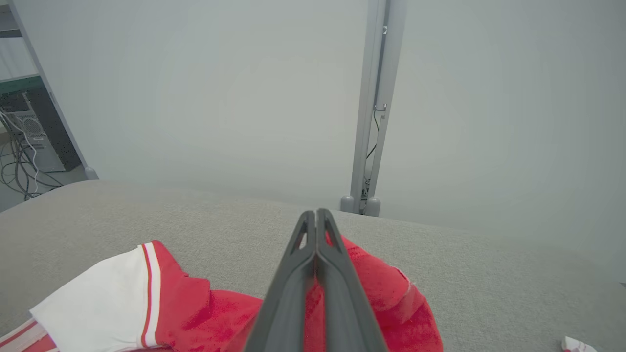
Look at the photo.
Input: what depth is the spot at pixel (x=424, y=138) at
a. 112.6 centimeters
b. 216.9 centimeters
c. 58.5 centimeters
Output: c.
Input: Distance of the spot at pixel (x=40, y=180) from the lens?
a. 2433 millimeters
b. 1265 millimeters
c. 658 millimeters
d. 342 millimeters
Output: b.
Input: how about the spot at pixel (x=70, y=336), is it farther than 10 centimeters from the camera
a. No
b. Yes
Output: b.
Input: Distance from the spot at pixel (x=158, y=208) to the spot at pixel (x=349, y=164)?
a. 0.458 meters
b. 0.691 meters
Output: a.
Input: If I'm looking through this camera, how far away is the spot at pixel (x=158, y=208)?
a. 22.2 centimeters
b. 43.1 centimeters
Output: b.
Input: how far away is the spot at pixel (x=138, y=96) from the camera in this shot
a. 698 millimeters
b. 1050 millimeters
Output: a.
